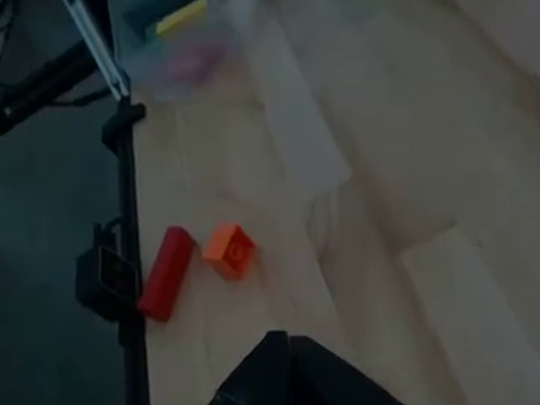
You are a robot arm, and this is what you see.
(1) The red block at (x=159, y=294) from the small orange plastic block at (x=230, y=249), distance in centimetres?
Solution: 7
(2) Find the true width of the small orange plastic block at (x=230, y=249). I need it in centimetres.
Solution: 4
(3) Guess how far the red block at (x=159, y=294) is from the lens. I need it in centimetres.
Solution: 38
